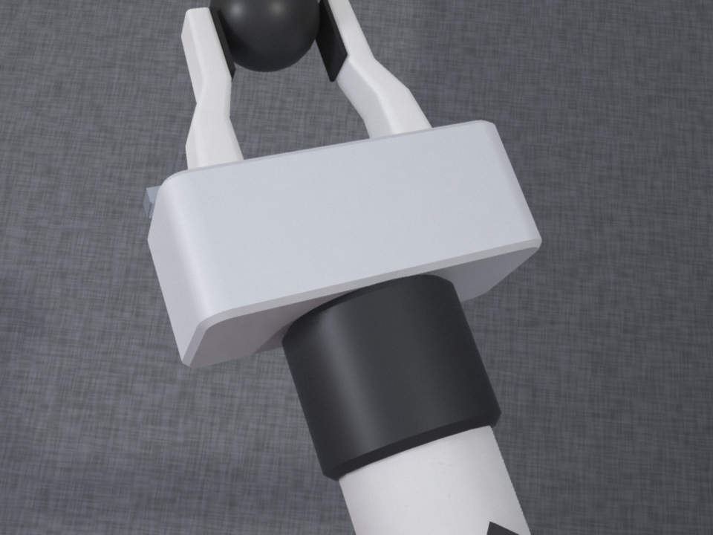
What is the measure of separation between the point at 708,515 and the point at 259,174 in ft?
3.45

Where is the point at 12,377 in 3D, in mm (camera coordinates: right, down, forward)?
(-453, 144, 1216)

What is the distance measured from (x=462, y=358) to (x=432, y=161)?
2.66 inches

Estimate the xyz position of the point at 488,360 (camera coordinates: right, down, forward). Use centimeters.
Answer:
(17.5, 12.4, 122.9)

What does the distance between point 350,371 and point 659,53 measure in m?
1.25

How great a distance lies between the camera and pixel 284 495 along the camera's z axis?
1.17 m

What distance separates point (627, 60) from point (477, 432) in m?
1.22

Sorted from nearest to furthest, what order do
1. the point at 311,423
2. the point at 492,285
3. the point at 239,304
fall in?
the point at 239,304 → the point at 311,423 → the point at 492,285

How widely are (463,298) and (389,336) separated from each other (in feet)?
0.26

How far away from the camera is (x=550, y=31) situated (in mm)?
1404

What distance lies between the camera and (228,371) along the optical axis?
4.007 feet

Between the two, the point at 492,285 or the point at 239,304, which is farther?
the point at 492,285

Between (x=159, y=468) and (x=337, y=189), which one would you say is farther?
(x=159, y=468)

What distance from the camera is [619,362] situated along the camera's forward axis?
48.42 inches

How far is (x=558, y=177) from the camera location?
4.335 ft

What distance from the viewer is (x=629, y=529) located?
1157mm

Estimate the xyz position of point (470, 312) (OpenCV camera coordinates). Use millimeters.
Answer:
(154, 61, 1252)

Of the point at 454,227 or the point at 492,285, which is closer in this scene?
the point at 454,227

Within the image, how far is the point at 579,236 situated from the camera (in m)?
1.29

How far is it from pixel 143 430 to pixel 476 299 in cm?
47.3

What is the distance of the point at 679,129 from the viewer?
1.35 metres

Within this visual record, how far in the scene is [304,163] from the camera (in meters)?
0.29

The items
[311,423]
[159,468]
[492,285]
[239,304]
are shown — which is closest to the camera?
[239,304]
